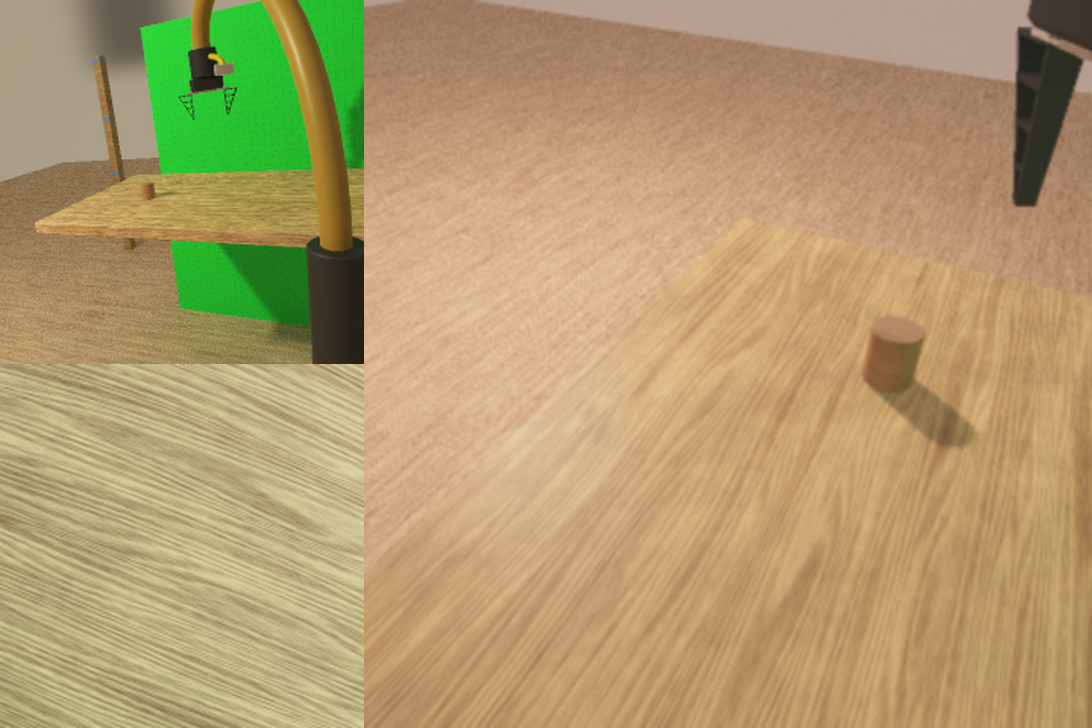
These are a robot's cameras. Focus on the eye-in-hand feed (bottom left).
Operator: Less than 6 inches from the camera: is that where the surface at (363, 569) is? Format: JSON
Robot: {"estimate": false}
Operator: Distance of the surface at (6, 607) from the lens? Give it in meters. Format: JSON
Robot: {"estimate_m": 0.314}
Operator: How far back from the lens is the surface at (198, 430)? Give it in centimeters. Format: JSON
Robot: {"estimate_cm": 29.9}
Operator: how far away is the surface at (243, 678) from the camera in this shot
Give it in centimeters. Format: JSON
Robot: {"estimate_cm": 30.6}
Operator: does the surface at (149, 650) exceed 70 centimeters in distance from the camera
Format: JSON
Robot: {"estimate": false}
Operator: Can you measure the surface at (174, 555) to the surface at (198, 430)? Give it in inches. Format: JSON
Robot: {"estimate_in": 3.2}
